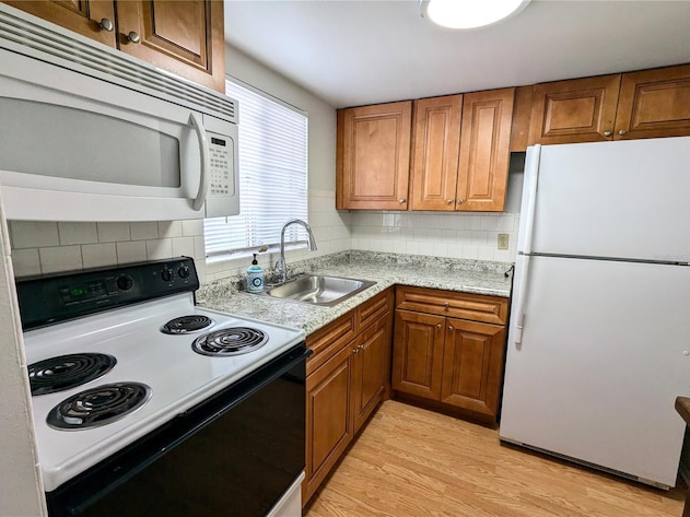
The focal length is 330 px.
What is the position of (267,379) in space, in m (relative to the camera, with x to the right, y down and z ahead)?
(-0.24, 0.37, 1.00)

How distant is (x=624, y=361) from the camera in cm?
160

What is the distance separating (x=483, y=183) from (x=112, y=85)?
2.02 metres

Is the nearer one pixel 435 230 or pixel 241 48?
pixel 241 48

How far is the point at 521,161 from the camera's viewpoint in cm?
225

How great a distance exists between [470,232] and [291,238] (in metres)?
1.35

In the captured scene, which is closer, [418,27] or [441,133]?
[418,27]

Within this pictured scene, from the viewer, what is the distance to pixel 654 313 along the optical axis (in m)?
1.52

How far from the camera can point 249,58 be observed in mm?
1751

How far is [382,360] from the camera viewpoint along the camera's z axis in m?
2.17

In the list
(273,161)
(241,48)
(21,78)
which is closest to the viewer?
(21,78)

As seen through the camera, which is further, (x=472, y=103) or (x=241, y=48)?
(x=472, y=103)

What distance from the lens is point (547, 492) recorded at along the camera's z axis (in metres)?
1.63

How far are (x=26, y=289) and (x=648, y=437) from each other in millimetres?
2613

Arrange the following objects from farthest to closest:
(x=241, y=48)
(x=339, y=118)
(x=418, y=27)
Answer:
(x=339, y=118) → (x=241, y=48) → (x=418, y=27)

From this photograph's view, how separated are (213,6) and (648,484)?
2931mm

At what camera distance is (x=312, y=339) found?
1327 millimetres

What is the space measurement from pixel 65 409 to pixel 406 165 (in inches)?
87.0

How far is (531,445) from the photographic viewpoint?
1.87 meters

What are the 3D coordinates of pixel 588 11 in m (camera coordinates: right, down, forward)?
(0.95, -0.96, 1.27)

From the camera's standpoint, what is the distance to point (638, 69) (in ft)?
5.73

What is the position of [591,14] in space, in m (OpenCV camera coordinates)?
(0.97, -0.96, 1.29)

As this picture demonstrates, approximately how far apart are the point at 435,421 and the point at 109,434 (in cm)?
201
